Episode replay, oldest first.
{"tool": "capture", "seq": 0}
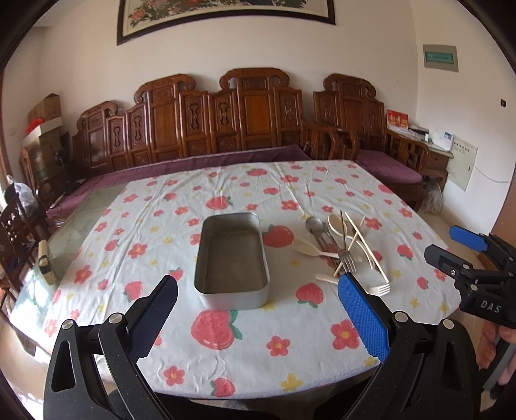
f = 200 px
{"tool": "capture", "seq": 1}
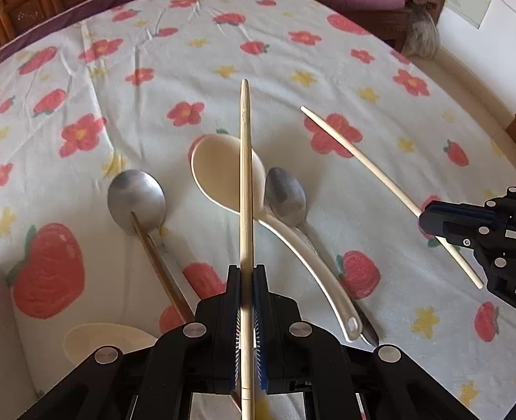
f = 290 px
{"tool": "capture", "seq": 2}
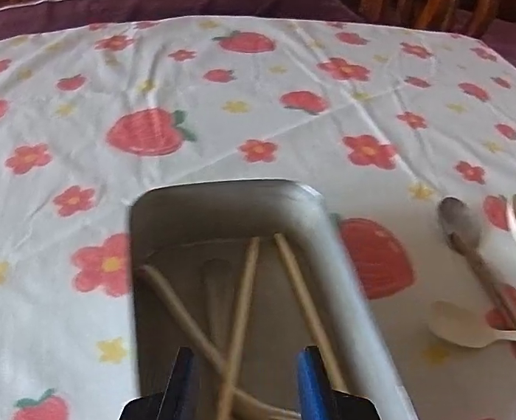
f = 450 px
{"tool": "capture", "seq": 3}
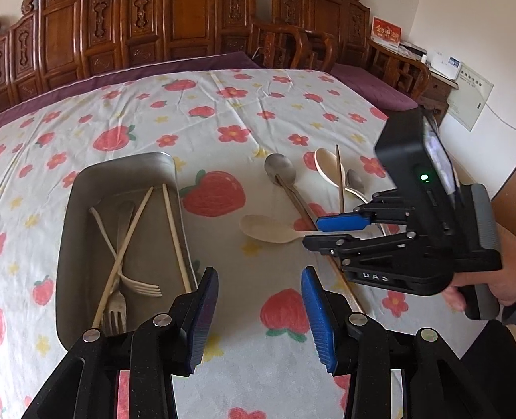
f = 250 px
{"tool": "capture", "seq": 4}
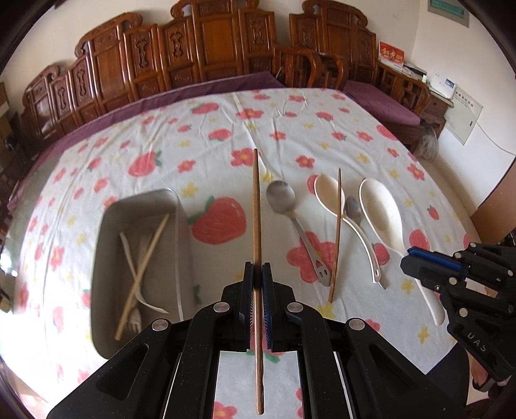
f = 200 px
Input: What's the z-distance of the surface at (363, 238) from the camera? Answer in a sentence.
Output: It's about 23.0 cm away.
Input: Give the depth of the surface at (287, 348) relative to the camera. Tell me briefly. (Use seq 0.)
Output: Close to 24.9 cm.
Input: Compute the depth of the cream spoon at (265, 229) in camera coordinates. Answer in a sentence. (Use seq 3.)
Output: It's about 26.8 cm away.
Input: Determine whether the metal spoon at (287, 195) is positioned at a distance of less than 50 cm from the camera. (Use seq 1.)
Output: yes
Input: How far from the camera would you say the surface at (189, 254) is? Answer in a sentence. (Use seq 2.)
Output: Its depth is about 30.6 cm.
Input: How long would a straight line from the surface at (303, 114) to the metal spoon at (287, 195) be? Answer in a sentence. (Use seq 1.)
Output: That's roughly 10.1 cm.
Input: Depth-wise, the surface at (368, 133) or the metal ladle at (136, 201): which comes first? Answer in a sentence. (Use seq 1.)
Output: That would be the metal ladle at (136, 201).
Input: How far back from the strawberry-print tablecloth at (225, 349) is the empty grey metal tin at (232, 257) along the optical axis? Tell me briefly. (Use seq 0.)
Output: About 15.5 cm further away.
